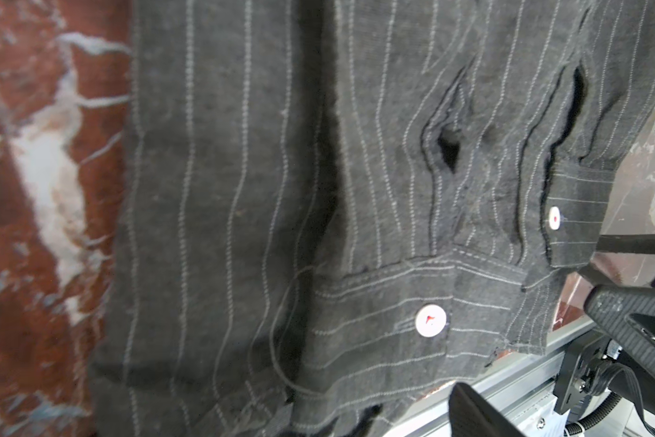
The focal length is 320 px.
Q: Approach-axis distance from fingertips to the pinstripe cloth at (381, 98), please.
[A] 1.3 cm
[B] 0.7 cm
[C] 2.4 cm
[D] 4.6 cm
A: [C]
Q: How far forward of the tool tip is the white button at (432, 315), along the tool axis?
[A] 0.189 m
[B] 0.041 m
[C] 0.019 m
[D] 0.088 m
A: [C]
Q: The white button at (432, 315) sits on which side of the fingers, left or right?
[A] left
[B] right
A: [B]
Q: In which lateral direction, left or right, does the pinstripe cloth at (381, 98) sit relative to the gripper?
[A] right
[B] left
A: [A]
